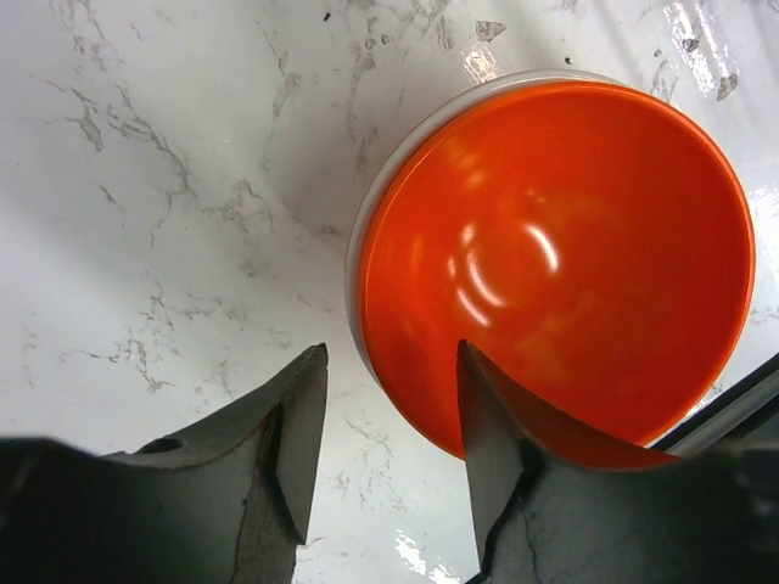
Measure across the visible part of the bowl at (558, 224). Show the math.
Real size: about 11.6 cm
Opposite edges: (347, 273), (754, 248)
Size in the image = sqrt((754 - 347)^2 + (273 - 248)^2) = 408 px
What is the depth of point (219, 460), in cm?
6.1
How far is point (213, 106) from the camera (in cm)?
16.4
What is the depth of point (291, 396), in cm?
9.9
